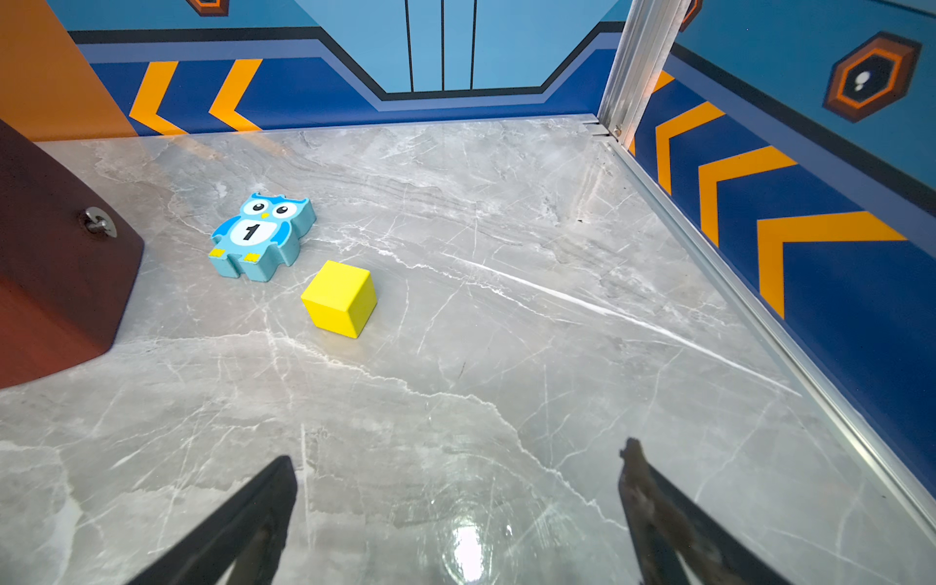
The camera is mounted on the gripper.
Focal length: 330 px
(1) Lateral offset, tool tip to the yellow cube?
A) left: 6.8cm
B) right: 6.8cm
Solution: A
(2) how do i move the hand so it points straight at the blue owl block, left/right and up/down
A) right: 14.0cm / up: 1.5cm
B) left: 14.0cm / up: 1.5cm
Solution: B
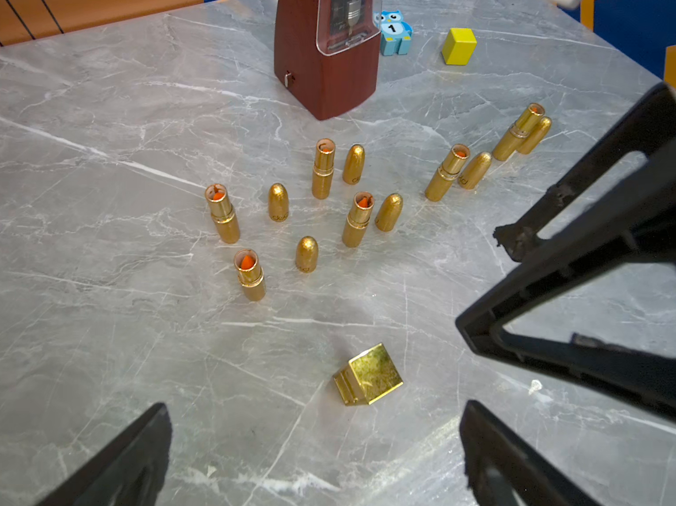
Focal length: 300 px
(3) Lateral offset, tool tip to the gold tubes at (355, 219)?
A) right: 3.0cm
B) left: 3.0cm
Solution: A
